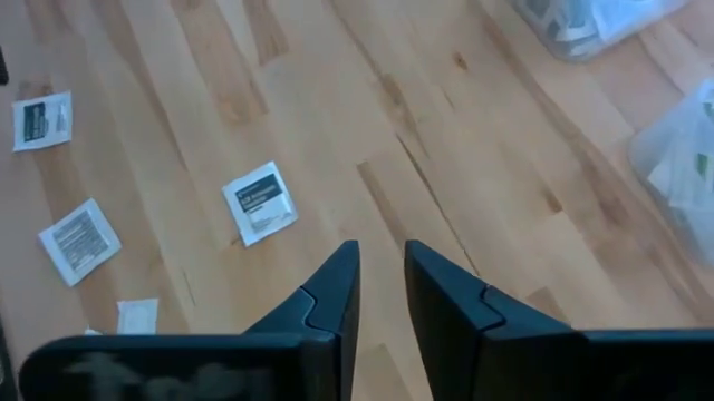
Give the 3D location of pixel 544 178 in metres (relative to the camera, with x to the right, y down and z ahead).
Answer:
(0.155, -0.016, 0.294)

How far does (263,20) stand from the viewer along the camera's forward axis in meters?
0.345

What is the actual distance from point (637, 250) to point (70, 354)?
345 mm

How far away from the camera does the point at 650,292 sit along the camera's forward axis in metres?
0.269

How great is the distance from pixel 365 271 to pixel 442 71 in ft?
0.613

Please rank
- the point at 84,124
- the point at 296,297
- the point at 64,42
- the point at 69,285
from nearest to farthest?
the point at 296,297 < the point at 69,285 < the point at 84,124 < the point at 64,42

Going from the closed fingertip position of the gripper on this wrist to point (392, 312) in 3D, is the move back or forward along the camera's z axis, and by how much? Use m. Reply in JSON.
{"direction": "forward", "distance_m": 0.168}

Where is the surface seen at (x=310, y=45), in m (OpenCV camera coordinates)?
(-0.041, -0.142, 0.336)

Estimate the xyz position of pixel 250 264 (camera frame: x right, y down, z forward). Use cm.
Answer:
(-8.4, 5.3, 29.2)

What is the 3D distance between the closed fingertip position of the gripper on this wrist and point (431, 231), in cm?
18.8

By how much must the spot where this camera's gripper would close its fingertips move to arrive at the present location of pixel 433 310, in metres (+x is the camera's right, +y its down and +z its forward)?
(0.007, 0.007, -0.026)

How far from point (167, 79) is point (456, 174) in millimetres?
277

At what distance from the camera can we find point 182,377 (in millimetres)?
34

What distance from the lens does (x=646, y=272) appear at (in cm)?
27.2

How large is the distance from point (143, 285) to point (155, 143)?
0.124 metres

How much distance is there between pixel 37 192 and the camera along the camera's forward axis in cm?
31.8

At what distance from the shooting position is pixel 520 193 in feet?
0.959

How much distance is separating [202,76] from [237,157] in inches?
3.54

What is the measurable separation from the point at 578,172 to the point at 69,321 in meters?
0.430

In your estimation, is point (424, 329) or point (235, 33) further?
point (235, 33)

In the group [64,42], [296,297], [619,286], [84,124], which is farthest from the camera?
[64,42]

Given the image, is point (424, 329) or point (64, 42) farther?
point (64, 42)

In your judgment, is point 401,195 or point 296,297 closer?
point 296,297

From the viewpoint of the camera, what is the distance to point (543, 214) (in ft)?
0.942

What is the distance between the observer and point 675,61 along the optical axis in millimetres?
310

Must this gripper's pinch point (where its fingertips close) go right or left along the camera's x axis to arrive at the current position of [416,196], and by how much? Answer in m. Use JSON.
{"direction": "right", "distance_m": 0.040}

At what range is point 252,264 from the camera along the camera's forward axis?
29.2 centimetres
